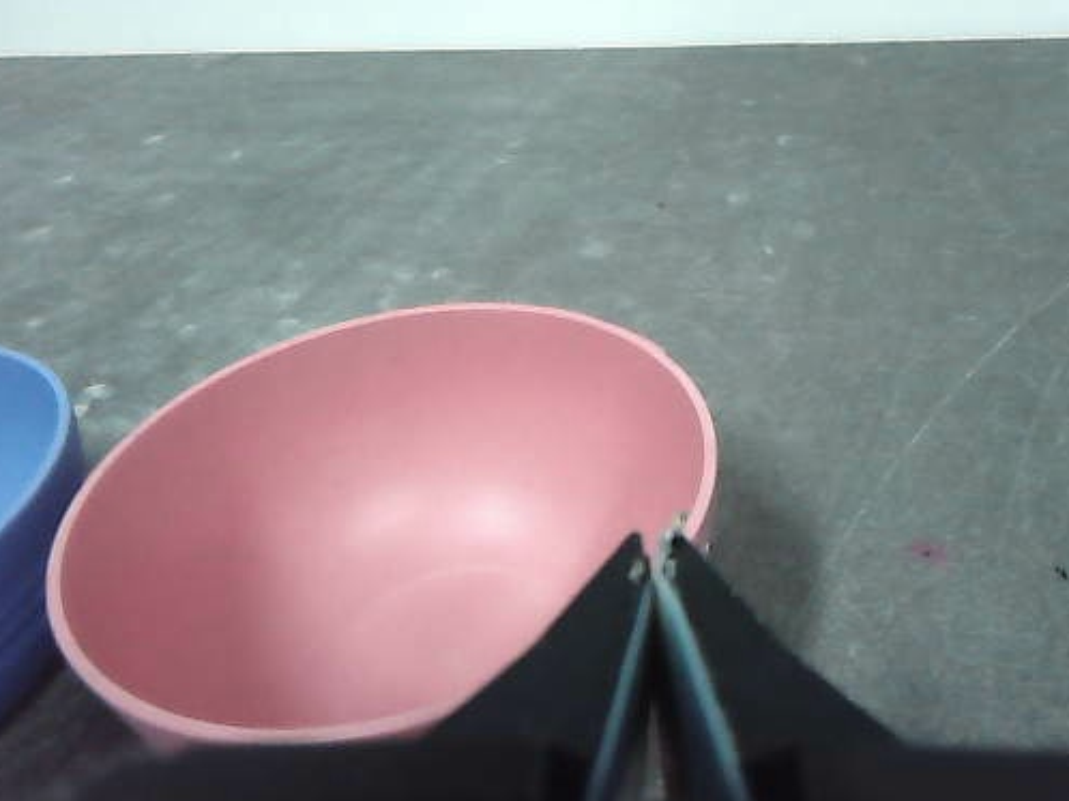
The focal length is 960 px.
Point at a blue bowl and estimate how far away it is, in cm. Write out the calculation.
Location: (16, 437)
Opposite edges: (18, 355), (18, 696)
Size in pixels = 696 − 355 = 341 px
Physical size ≈ 9.5 cm
Depth = focal length × physical size ÷ size in pixels = 960 × 9.5 ÷ 341 = 26.7 cm
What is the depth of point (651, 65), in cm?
71.2
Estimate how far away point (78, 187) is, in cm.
58.6
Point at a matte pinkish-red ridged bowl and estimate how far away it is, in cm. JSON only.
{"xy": [359, 518], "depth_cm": 29.1}
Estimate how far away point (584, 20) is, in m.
0.76
